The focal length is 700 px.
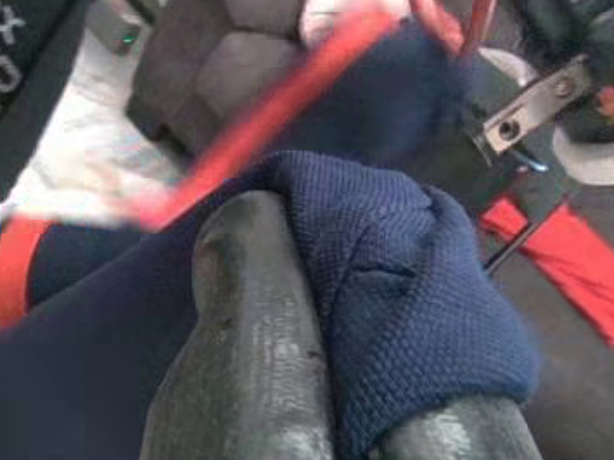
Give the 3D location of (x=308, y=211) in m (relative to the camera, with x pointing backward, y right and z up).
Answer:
(-0.080, 0.000, 0.002)

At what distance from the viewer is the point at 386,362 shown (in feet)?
0.197

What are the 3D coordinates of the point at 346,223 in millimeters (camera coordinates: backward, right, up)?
(-75, 4, 1)

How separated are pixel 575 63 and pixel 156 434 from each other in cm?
19.8

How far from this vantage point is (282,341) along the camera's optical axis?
63 mm

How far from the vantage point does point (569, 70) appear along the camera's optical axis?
22.1 cm

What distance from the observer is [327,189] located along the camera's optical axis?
3.28 inches

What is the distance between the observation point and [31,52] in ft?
2.163

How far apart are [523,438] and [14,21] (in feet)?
2.265

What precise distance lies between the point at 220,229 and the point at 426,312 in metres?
0.027

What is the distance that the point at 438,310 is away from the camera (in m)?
0.064

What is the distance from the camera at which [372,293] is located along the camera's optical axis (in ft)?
0.220

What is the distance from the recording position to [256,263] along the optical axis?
0.071 meters

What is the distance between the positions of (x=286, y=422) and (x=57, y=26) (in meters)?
0.676

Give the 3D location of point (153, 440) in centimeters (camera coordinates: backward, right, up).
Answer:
(-6.1, -1.4, -1.9)

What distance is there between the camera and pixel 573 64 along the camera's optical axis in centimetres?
22.1

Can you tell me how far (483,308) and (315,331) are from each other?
0.052 ft

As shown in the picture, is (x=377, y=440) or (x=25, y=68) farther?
(x=25, y=68)

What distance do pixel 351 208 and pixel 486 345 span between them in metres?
0.022
